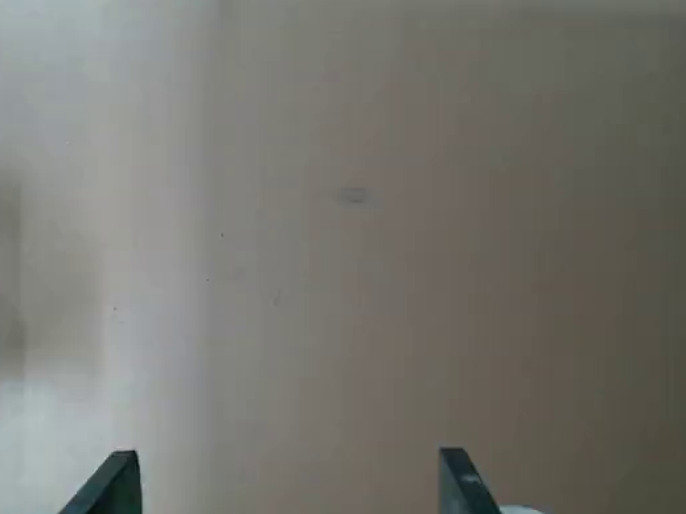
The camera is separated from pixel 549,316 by 60.4 centimetres.
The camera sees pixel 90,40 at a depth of 59.6 centimetres.
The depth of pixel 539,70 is 60.6 centimetres.
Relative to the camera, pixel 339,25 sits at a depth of 60.2 centimetres.
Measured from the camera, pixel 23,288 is 59.2 centimetres away.
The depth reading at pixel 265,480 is 59.6 centimetres.
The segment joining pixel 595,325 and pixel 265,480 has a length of 43.0 centimetres.
